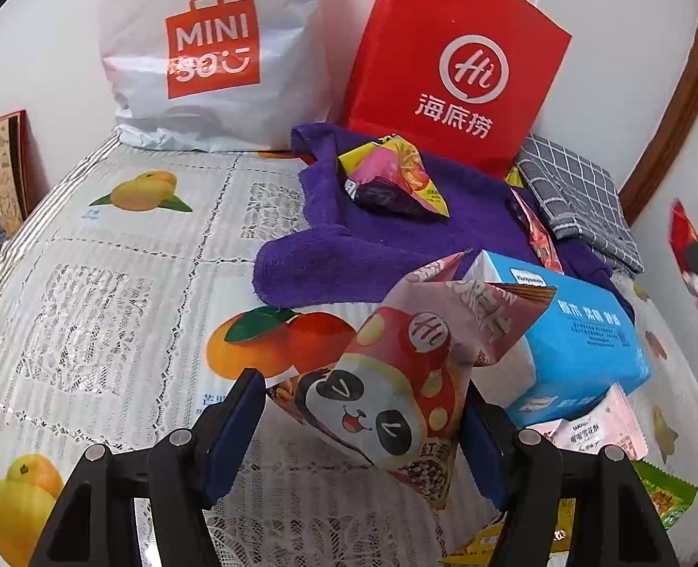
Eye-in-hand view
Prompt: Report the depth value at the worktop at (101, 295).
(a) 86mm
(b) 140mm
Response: (b)

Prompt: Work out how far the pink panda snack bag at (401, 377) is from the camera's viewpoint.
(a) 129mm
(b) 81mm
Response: (b)

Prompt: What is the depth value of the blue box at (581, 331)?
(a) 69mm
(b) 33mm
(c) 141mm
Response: (c)

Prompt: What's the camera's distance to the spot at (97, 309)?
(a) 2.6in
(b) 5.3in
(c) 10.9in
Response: (b)

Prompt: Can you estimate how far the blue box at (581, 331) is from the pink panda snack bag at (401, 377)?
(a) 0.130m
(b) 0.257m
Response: (a)

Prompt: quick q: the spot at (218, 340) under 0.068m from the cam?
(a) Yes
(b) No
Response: (b)

